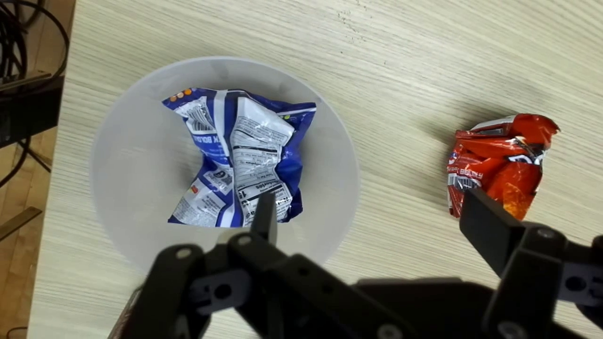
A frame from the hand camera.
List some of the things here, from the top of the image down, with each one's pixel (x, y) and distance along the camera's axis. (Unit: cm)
blue chip bag: [248, 143], 28.7 cm
white plastic bowl: [144, 157], 32.0 cm
red chip bag: [503, 157], 30.2 cm

